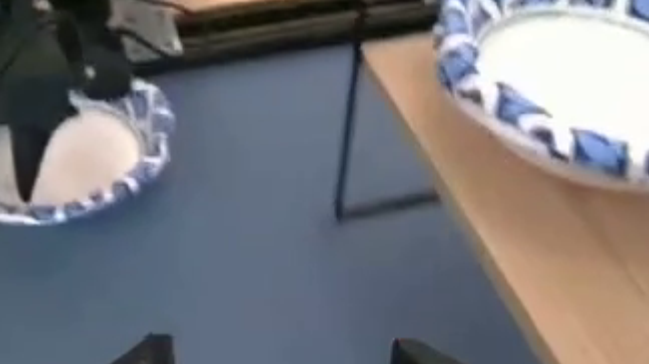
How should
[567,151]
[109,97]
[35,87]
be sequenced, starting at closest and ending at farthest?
[567,151] → [35,87] → [109,97]

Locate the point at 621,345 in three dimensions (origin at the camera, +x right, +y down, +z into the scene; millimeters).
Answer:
(117, 66, 272)

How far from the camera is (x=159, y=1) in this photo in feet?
2.258

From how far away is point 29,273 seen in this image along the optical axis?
45.8 centimetres

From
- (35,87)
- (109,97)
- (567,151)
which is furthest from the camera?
(109,97)

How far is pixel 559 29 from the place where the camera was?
15.70 inches

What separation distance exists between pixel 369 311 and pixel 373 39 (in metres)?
0.356

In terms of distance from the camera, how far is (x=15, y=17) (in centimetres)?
35.9

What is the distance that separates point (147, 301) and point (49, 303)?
0.072 m

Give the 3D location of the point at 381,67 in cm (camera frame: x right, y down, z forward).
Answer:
(3.1, -6.7, 40.2)

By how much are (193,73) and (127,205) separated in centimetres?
19.4

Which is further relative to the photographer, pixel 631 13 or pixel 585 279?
pixel 631 13

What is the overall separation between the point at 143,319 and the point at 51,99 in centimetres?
16.4

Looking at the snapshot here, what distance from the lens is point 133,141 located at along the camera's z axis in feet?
1.748

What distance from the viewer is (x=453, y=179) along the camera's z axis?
0.341 m

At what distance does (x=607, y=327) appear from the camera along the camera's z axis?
27.8cm

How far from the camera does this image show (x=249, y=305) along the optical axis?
0.452 metres

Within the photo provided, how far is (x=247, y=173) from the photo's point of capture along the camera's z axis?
55.4cm

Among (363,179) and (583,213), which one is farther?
(363,179)

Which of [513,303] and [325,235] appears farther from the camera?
[325,235]

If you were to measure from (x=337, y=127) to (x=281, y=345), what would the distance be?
242 millimetres

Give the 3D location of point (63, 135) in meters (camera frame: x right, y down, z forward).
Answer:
(-0.226, -0.042, 0.541)
